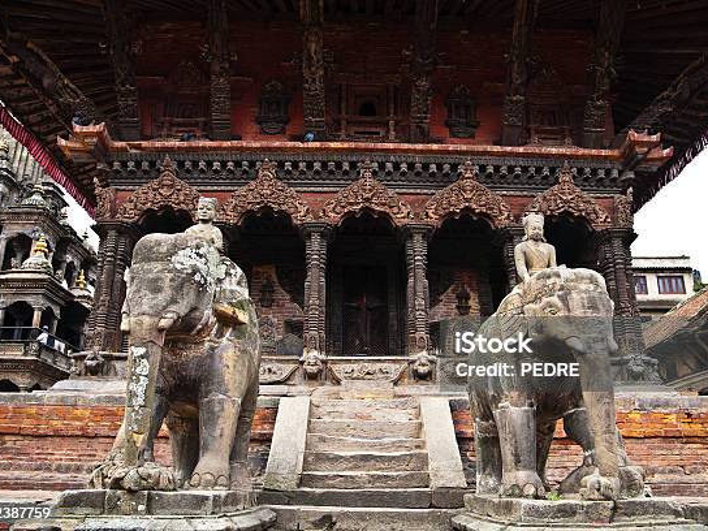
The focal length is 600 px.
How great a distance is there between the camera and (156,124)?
15022mm

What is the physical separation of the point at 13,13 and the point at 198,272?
1282cm

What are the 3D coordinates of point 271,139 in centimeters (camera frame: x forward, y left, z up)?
(1467, 202, 308)

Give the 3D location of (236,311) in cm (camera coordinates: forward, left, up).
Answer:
(523, 103, -40)

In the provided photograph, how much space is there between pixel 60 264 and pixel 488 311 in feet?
110

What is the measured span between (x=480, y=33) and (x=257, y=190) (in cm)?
727

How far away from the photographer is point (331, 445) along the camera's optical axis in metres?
7.68

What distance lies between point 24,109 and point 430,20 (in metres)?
11.4

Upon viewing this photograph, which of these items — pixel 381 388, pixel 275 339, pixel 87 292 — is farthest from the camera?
pixel 87 292

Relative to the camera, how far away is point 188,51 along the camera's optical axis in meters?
15.3

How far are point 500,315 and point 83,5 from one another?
13348mm

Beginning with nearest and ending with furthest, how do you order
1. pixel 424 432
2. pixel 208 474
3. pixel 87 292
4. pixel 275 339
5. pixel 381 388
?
pixel 208 474 < pixel 424 432 < pixel 381 388 < pixel 275 339 < pixel 87 292

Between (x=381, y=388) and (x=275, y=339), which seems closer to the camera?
(x=381, y=388)

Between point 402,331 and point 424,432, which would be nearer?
point 424,432

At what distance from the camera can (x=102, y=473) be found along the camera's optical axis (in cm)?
462

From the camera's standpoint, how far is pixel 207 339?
508 centimetres

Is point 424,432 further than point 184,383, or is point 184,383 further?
point 424,432

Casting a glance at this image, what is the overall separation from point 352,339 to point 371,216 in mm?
3402

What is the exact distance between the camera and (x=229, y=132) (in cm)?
1432

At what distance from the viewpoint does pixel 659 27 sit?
14548 mm

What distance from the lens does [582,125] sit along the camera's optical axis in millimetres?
14695

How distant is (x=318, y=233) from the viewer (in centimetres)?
1324

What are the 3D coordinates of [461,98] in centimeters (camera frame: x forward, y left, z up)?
(1507, -273, 425)
